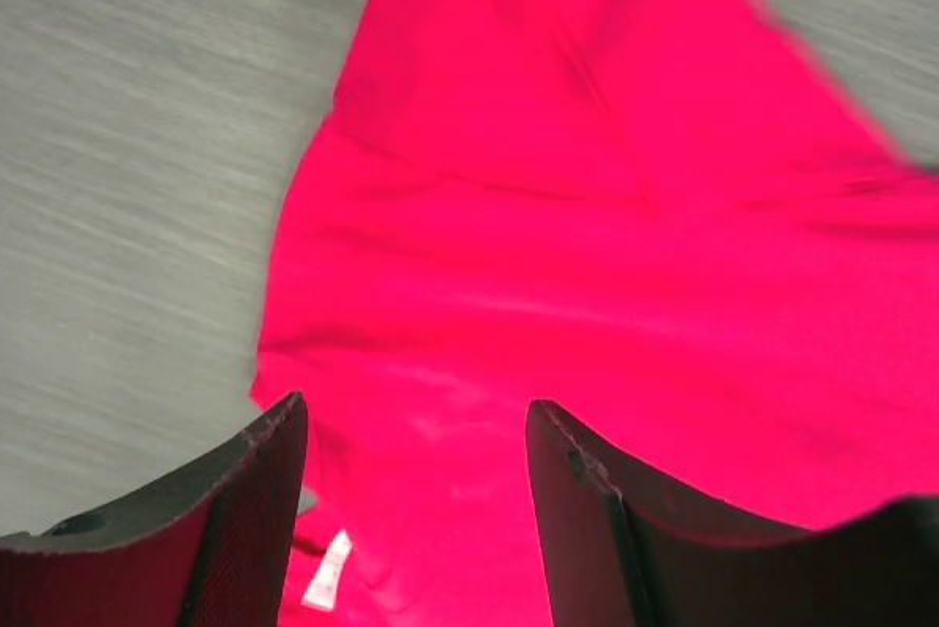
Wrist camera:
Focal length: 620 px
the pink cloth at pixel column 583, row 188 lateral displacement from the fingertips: Right 6 cm.
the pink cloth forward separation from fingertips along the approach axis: 11 cm.
